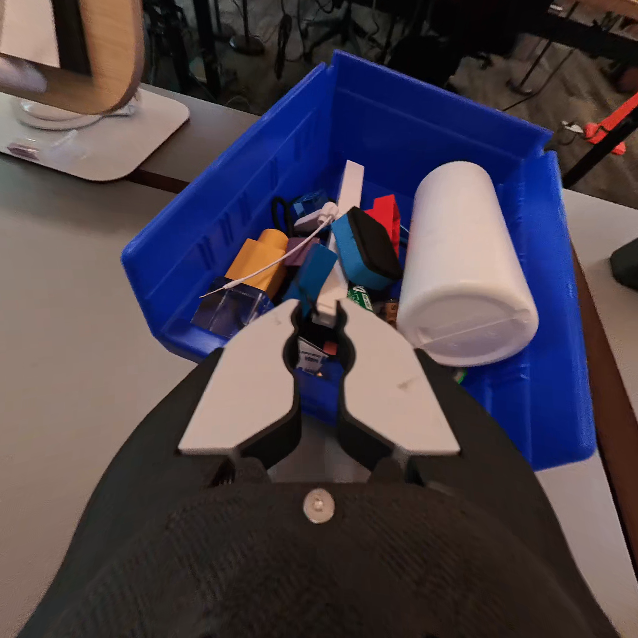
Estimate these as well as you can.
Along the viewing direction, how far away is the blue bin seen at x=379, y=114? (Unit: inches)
10.5 inches
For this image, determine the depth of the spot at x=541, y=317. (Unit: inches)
6.1 inches
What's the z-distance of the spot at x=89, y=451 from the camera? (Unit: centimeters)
16.3 centimeters
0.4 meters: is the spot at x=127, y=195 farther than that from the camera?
no
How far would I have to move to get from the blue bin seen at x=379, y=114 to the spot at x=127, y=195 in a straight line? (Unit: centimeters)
26.1 centimeters
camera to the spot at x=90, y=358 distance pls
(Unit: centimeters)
18.8 centimeters
